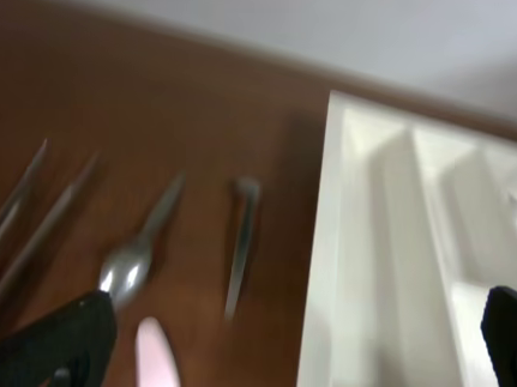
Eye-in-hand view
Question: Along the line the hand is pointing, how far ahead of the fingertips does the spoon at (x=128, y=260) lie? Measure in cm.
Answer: 13.2 cm

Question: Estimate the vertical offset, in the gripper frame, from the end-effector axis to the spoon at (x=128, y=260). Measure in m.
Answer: down by 0.092 m

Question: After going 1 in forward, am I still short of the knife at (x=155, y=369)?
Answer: yep

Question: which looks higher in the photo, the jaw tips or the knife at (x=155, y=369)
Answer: the jaw tips

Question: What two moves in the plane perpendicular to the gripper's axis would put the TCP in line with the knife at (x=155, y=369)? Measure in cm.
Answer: left by 8.3 cm, down by 12.6 cm

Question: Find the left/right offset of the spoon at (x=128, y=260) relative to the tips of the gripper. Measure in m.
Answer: left by 0.114 m

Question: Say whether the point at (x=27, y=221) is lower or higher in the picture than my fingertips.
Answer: higher

